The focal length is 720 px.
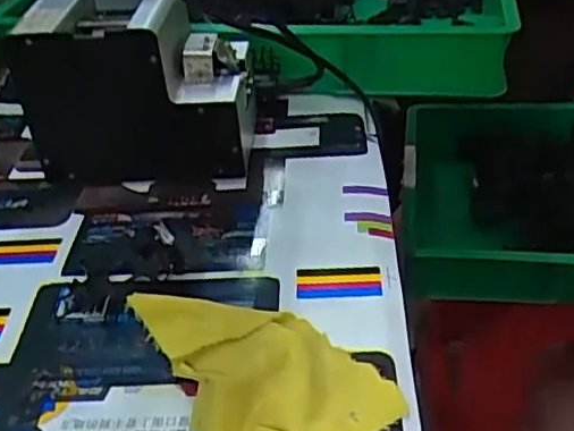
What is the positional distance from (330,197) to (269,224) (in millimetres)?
58

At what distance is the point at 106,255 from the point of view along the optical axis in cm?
53.0

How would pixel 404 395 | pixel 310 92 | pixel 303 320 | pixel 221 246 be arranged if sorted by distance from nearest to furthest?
1. pixel 404 395
2. pixel 303 320
3. pixel 221 246
4. pixel 310 92

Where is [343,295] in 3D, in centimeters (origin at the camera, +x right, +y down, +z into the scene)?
(4.1, 5.8, 52.0)

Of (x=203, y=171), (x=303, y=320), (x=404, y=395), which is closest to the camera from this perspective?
(x=404, y=395)

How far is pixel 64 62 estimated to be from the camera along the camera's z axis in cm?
55.6

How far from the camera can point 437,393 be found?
4.546 feet

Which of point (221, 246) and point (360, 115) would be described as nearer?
point (221, 246)

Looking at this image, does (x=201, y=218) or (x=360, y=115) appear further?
(x=360, y=115)

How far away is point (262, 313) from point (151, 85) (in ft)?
0.67

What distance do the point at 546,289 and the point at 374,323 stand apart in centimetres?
39.9

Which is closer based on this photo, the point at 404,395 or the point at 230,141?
the point at 404,395

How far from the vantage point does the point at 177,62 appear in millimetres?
601

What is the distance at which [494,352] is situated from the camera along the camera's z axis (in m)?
1.35

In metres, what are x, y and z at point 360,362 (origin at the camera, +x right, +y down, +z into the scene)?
(0.048, 0.096, 0.467)

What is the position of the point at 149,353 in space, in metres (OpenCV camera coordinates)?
(-0.093, 0.093, 0.486)

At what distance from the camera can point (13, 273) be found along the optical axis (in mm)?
555

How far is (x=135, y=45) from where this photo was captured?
542mm

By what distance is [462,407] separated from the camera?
1.38 metres

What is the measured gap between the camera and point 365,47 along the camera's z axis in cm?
65.4

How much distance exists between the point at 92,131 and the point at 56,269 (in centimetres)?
12.1

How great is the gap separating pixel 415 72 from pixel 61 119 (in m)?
0.31

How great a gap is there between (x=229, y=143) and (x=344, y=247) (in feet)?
0.44
